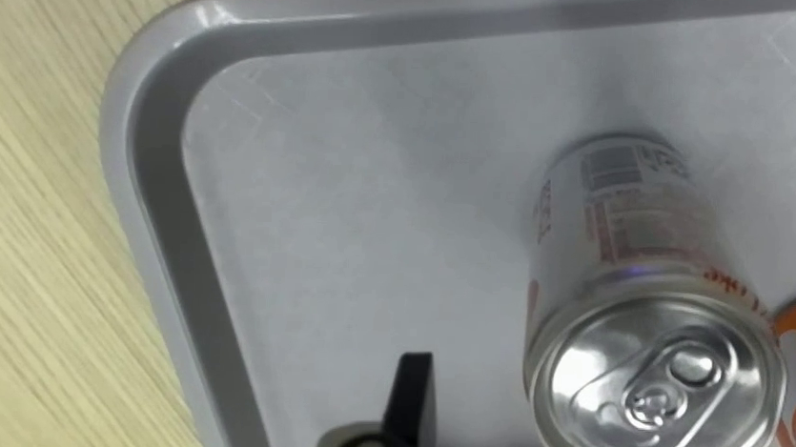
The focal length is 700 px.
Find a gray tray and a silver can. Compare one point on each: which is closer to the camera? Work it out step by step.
Gray tray: at (338, 118), depth ≈ 22.3 cm
Silver can: at (652, 359), depth ≈ 14.4 cm
Depths: 14.4 < 22.3
Closer to the camera: silver can
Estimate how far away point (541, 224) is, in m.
0.201
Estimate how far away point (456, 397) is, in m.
0.271
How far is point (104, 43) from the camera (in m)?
0.224
